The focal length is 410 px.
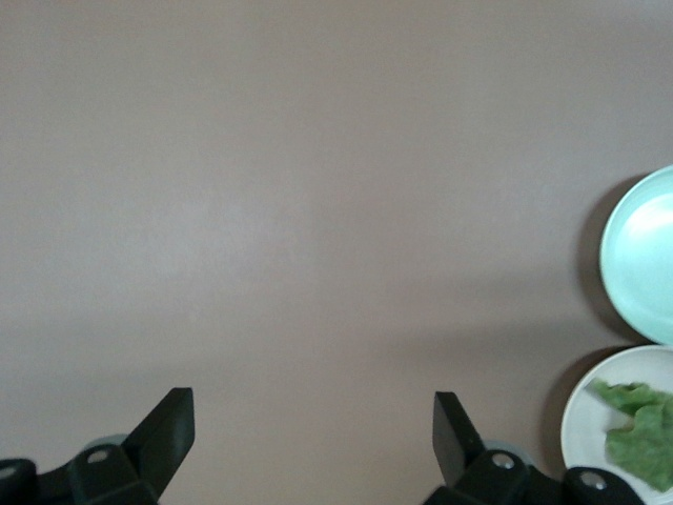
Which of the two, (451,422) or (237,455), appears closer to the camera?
(451,422)

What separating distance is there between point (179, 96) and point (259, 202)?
0.155 m

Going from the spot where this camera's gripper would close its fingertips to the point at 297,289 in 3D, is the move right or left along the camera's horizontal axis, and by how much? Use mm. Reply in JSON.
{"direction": "left", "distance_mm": 38}

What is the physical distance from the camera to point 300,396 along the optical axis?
18.31 inches

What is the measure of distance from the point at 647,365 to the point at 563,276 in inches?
5.12

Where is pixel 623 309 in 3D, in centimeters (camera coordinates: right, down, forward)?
(30.0, 5.6, 42.8)

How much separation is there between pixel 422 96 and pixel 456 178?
101mm

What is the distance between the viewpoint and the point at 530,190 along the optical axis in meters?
0.455

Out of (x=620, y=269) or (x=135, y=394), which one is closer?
(x=620, y=269)

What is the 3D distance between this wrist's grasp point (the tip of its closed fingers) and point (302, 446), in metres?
0.340

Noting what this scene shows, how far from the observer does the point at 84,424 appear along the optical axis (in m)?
0.474

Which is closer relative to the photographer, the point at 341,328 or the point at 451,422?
the point at 451,422

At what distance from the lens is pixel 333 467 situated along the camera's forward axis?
18.27 inches

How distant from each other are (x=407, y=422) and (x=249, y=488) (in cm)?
19.8

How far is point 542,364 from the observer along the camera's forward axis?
45.6 centimetres

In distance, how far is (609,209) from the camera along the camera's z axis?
1.483ft

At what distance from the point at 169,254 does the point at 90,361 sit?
0.158 metres

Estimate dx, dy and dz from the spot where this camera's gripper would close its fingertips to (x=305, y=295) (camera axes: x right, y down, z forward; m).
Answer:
(-0.029, -0.019, 0.299)

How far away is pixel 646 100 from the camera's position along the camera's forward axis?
45.0 cm

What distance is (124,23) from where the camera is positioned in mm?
469

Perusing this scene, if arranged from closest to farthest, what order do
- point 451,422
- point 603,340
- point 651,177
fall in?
point 451,422
point 651,177
point 603,340

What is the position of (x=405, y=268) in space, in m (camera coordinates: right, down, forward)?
(0.074, 0.013, 0.460)

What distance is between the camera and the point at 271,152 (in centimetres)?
46.4

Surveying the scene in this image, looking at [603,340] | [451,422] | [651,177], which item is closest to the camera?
[451,422]

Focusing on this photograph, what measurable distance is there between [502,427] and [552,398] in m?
0.066

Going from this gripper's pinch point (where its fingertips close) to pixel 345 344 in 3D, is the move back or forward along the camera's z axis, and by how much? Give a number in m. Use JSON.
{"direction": "forward", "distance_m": 0.299}

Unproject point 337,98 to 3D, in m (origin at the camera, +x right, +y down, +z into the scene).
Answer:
(-0.003, -0.180, 0.461)
